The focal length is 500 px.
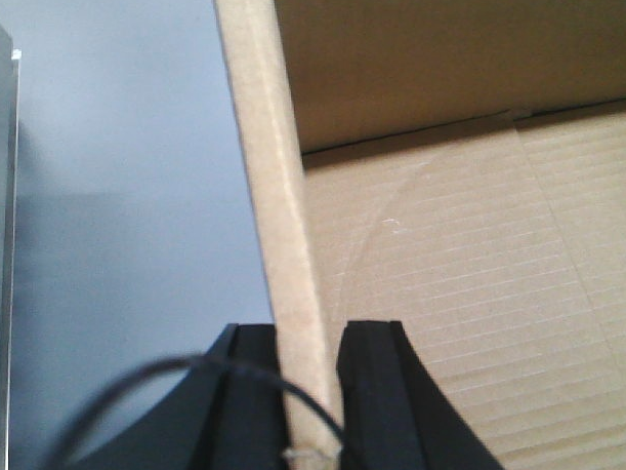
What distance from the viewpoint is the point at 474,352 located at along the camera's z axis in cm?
29.0

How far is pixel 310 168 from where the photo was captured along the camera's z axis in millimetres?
328

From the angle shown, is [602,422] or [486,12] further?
[602,422]

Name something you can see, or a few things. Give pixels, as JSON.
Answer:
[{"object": "thin black cable", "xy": [140, 373]}]

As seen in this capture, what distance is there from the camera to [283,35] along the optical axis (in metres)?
0.209

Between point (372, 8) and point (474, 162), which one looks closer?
point (372, 8)

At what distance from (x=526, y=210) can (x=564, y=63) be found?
0.292ft

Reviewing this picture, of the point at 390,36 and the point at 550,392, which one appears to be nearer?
the point at 390,36

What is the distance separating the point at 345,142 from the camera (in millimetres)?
321

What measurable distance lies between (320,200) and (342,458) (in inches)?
9.73

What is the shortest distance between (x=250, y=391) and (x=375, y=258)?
0.733ft

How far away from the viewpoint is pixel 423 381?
90 millimetres

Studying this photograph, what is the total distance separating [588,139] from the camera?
341 mm

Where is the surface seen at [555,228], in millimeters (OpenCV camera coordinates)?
(150, -4, 318)

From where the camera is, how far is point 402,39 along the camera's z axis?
0.785 feet

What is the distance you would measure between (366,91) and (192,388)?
215mm

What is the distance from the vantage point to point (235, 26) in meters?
0.111

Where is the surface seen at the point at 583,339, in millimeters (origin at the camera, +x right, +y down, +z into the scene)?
(154, 59, 296)
